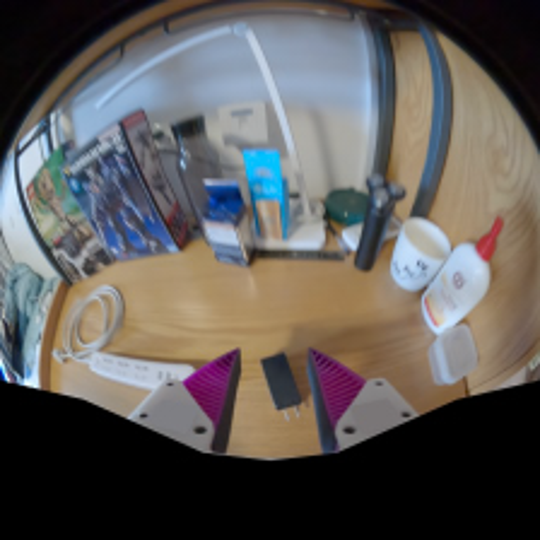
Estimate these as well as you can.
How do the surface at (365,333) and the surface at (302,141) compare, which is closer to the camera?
The surface at (365,333) is closest.
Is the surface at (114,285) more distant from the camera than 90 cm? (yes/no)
no
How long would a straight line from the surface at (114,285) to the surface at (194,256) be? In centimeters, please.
Around 21.3 cm.
